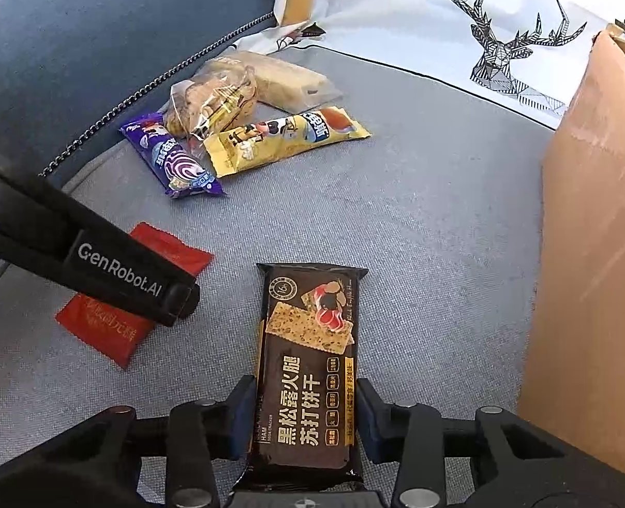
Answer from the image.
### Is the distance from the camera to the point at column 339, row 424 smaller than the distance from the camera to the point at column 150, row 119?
Yes

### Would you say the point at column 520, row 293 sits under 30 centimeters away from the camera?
Yes

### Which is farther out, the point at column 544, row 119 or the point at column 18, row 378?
The point at column 544, row 119

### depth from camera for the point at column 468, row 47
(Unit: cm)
Approximately 40.0 centimeters

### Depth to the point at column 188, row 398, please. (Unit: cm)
Approximately 16.4 centimeters

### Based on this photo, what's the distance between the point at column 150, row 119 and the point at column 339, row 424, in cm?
Approximately 26.5 centimeters

